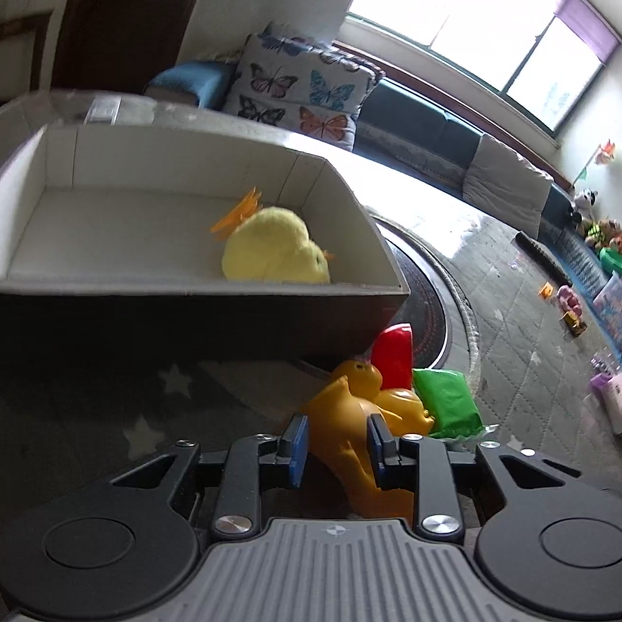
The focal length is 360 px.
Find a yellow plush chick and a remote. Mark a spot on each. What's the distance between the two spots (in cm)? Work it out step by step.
Yellow plush chick: at (272, 252), depth ≈ 23.4 cm
Remote: at (543, 258), depth ≈ 65.2 cm
Difference in the image plane ≈ 49.1 cm
Depth difference = 65.2 − 23.4 = 41.8 cm
Distance = √(difference in the image plane² + depth difference²) = √(49.1² + 41.8²) = 64.5 cm
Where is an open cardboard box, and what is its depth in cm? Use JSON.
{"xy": [182, 292], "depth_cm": 15.2}
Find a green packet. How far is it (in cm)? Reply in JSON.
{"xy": [447, 400], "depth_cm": 24.4}
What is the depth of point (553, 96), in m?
2.087
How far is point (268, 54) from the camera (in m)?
1.160
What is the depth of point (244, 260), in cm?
23.6
